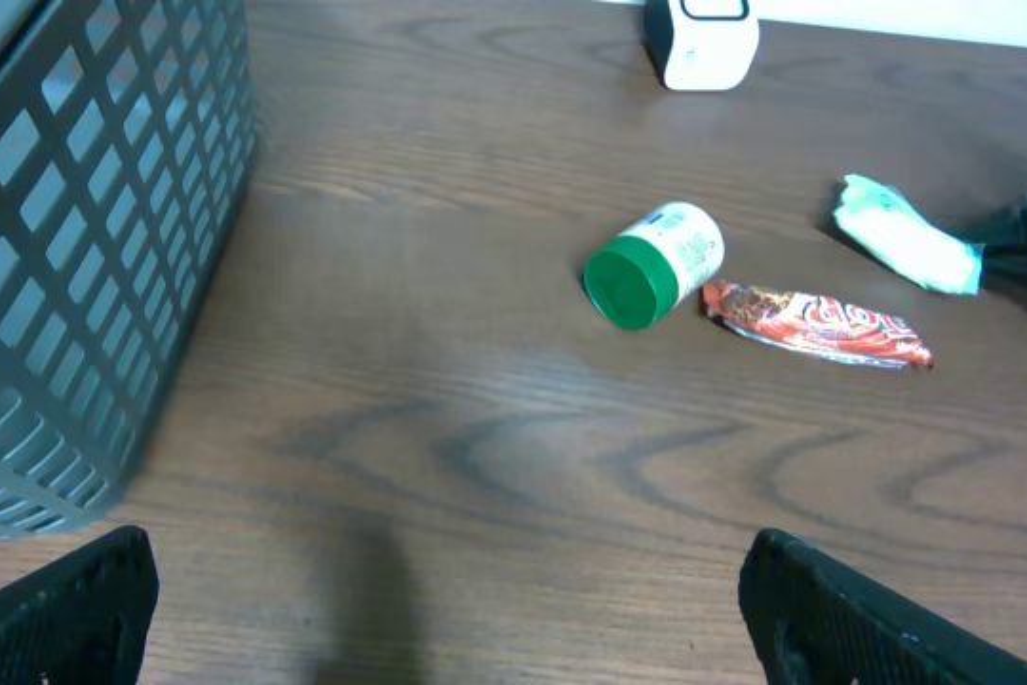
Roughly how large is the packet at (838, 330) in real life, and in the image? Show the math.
Real span ≈ 17.3 cm
Opposite edges: (704, 298), (929, 352)
Span in the image = √((929 - 704)² + (352 - 298)²) = 231 px
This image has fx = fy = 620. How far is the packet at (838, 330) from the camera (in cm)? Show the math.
Distance from the camera = focal length × real span / span in the image = 620 × 17.3 / 231 = 46.4 cm
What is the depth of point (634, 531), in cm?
39.2
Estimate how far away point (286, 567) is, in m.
0.364
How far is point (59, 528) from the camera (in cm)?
33.8
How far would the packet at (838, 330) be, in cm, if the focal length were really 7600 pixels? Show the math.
Distance from the camera = focal length × real span / span in the image = 7600 × 17.3 / 231 = 569.2 cm
